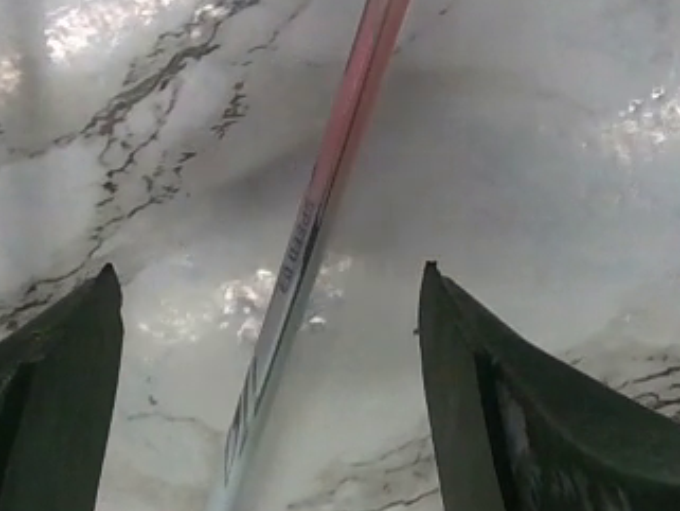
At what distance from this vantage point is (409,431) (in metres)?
0.188

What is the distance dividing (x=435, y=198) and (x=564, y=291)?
32 millimetres

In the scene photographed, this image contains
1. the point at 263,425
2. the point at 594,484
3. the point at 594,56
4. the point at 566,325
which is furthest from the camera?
the point at 263,425

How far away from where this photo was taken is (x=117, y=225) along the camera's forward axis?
176 mm

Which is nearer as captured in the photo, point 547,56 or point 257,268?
point 547,56

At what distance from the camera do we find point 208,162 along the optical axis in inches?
6.60

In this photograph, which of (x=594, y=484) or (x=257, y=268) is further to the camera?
(x=257, y=268)

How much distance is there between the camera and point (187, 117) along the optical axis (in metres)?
0.164

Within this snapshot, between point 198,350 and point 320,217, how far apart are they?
0.145 ft

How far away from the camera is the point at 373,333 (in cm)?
17.9

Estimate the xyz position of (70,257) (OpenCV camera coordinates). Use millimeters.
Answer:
(-59, 0, 181)

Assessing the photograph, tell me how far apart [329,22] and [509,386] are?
83mm

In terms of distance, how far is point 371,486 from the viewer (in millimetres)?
196

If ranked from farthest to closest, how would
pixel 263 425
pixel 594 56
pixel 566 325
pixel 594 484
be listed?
pixel 263 425
pixel 566 325
pixel 594 56
pixel 594 484

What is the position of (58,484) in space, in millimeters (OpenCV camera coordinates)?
(-38, 30, 111)

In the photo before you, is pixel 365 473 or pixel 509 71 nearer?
pixel 509 71

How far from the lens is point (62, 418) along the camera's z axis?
113mm

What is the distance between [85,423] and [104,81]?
7.1 centimetres

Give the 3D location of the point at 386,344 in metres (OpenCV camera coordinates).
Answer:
(0.010, 0.019, 0.180)

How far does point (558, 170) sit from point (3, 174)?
4.52 inches

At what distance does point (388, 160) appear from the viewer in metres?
0.163

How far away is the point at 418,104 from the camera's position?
157mm

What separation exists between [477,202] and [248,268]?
5.0 centimetres
